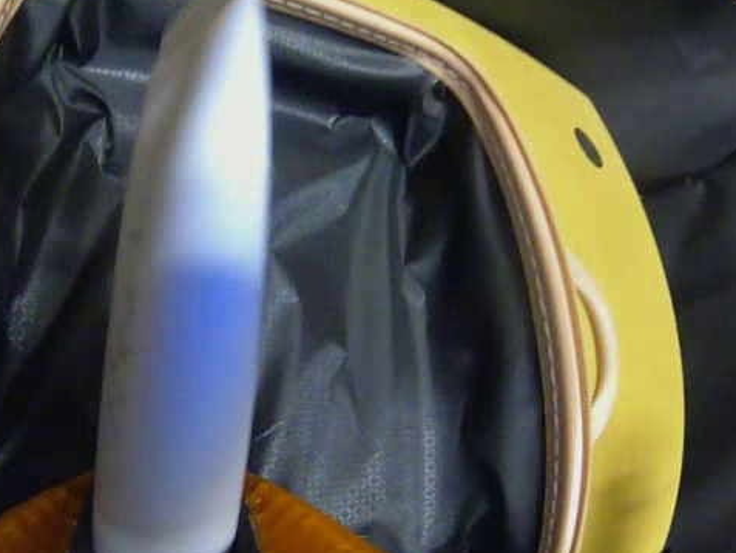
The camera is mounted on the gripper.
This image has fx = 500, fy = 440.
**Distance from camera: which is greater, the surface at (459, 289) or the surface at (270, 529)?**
The surface at (459, 289)

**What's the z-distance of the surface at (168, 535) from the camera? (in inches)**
Approximately 3.4 inches

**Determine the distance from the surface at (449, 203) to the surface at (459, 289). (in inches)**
Approximately 1.8 inches

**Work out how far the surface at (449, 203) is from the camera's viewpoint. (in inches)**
Approximately 9.2 inches

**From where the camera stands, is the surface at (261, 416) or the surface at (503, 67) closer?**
The surface at (261, 416)

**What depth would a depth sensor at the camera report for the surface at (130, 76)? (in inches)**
Approximately 6.8 inches

